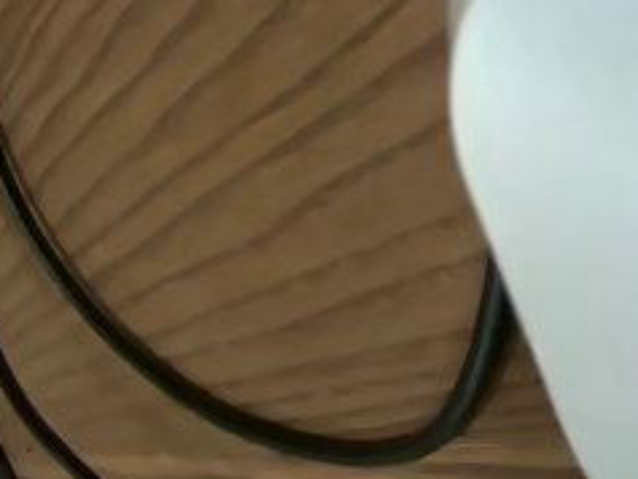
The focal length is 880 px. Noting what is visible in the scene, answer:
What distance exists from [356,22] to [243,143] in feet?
0.133

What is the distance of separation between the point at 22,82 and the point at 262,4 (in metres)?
0.102

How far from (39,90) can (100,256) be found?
43 millimetres

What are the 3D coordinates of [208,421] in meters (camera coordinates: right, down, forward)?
(-0.027, 0.045, 0.218)

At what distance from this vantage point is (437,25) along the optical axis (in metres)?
0.123

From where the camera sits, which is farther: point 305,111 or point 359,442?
point 359,442

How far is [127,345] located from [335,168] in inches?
4.19

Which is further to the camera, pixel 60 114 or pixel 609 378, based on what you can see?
pixel 60 114

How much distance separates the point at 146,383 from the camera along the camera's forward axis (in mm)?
237

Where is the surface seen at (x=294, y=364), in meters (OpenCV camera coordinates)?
(-0.005, 0.026, 0.179)

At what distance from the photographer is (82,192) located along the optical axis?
0.739 feet

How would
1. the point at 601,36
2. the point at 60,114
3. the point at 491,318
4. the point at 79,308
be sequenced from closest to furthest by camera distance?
the point at 601,36 < the point at 491,318 < the point at 60,114 < the point at 79,308

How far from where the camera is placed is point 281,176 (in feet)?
0.529

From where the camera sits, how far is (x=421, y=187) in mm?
135

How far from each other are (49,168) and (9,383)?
0.375 feet

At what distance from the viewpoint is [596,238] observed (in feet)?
0.150

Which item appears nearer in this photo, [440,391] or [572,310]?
[572,310]

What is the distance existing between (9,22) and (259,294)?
98mm

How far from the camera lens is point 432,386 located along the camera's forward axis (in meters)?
0.148

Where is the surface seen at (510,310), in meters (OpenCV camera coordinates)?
(0.029, 0.011, 0.129)

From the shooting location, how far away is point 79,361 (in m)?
0.269

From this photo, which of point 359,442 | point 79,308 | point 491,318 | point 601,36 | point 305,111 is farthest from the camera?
point 79,308

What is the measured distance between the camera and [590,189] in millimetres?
45
